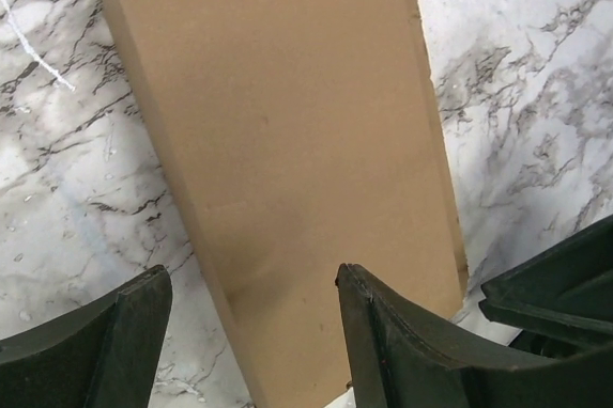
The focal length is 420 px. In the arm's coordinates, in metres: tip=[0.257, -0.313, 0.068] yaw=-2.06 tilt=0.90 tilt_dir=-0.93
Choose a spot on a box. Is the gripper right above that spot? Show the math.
Box: at (278, 72)
Spot straight below the gripper: (229, 263)
Offset right in the picture ≈ 0.021 m
Offset up in the picture ≈ 0.077 m
Picture right, in the arm's axes = (cos(yaw), sin(yaw)) = (cos(-2.06), sin(-2.06)) = (-0.470, -0.883)
Picture up, in the arm's axes = (-sin(yaw), cos(yaw)) = (0.883, -0.470)
Move = offset right × picture right + offset up × picture up = 0.021 × (-0.470, -0.883) + 0.077 × (0.883, -0.470) = (0.058, -0.055) m
Target = tip + move = (0.257, -0.313) + (0.058, -0.055) = (0.315, -0.368) m
Distance to move = √(0.058² + (-0.055)²) = 0.080 m
Lined up (within 0.02 m)? 0.080 ≥ 0.02, so no
